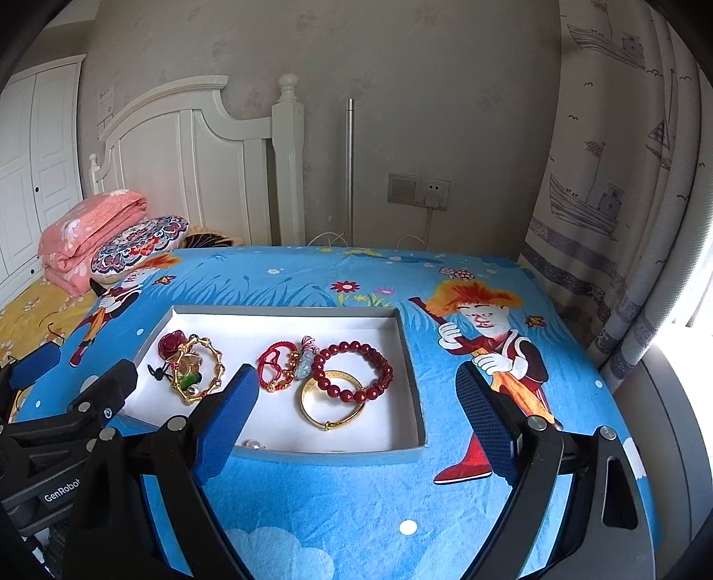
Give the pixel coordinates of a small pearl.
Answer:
(253, 444)

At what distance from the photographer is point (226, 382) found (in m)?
0.247

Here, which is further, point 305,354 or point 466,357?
point 466,357

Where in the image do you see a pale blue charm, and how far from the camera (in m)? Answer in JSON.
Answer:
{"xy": [305, 364], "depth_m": 0.251}

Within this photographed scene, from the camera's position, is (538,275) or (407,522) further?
(538,275)

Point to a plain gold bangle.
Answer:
(332, 404)

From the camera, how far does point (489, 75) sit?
49.9 centimetres

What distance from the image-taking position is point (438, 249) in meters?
0.807

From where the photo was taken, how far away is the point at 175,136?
0.753m

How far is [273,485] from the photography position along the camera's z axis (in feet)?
0.554

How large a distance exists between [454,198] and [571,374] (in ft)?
1.948

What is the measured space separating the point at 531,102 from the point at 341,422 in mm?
848

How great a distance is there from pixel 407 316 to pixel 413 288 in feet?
0.230

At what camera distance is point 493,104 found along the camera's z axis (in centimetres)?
54.2

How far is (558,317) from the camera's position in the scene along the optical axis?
354 millimetres

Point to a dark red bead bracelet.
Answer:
[354, 373]

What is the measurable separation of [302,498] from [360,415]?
0.298 ft

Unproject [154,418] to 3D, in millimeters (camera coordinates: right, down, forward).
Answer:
(-203, 122, 197)

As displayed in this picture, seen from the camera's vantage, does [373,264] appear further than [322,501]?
Yes

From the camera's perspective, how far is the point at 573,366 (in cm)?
26.6

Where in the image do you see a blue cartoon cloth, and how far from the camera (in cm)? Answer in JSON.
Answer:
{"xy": [357, 504], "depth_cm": 16.0}

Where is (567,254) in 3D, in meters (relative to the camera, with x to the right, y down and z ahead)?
(0.387, -0.074, 0.400)
